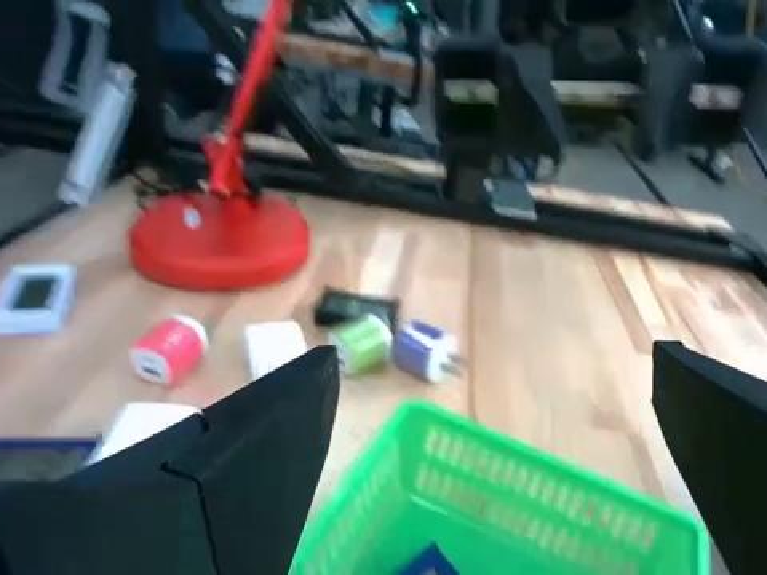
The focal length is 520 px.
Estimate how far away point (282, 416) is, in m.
0.08
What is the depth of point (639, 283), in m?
0.55
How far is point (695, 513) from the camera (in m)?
0.31
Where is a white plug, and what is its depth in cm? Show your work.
Pixel: (274, 337)
Opposite edges: (248, 352), (305, 343)
Size in the image = sqrt((305 - 248)**2 + (352 - 343)**2) = 58 px
Actual size ~ 3.5 cm
Depth = focal length * actual size / size in the image = 520 * 3.5 / 58 = 31.4 cm
